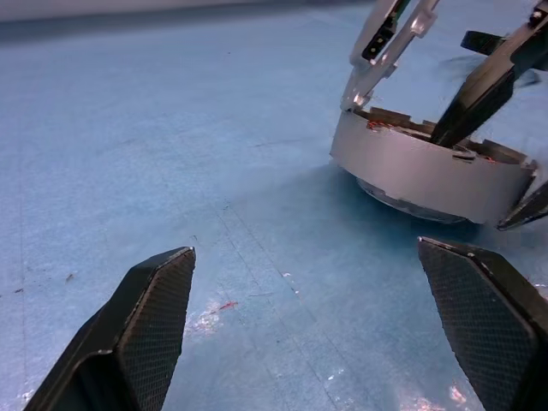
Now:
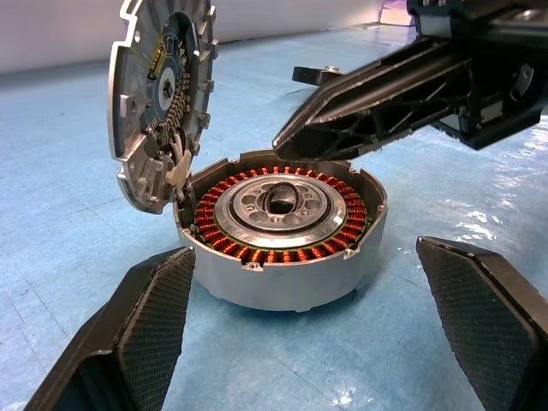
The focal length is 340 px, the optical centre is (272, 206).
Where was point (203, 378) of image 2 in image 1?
[381, 315]
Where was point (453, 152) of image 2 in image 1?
out of view
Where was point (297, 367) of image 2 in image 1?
hidden
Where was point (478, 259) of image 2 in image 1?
on the gripper
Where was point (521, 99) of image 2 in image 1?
out of view
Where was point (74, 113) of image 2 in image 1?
[241, 54]
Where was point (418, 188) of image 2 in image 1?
out of view
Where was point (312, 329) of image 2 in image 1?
hidden
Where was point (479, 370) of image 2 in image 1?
on the gripper
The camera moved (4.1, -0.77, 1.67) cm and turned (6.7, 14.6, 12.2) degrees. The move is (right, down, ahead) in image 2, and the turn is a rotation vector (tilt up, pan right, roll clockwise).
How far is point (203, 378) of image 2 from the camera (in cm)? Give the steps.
Same point in image 1: (381, 315)
Lens distortion: small
Without the rotation = (381, 315) rotated by (-6.7, -14.6, -12.2) degrees = (318, 337)
Disparity in x = 318 − 203 = 115 px
Pixels from centre = 318 − 272 = 46 px
Depth = (focal length × move right − pixels from centre × move ahead) ÷ disparity = (340 × 4.1 − 46 × 1.67) ÷ 115 = (1394 − 76.82) ÷ 115 = 1317.18 ÷ 115 = 11.5 cm
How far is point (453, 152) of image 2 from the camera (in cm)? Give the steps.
Same point in image 1: out of view, so can't triangulate
Estimated depth ≈ 25.4 cm
